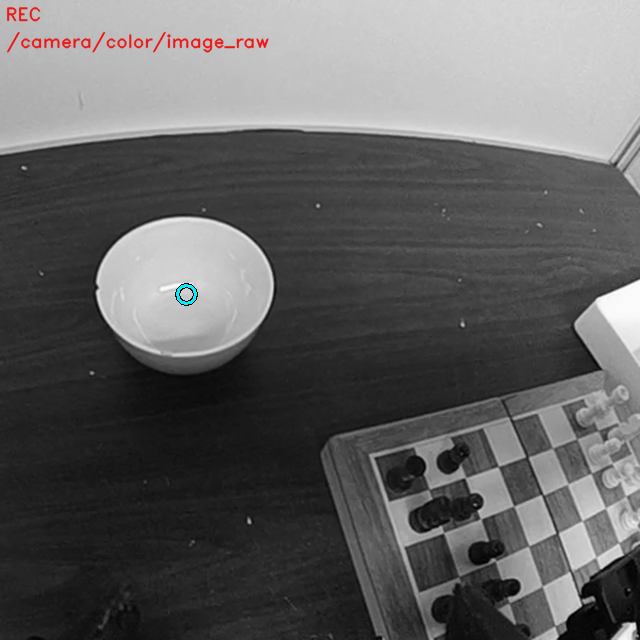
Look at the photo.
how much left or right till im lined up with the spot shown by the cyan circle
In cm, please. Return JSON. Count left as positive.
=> {"left_cm": 8.1}
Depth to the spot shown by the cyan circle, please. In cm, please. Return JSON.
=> {"estimate_cm": 35.4}
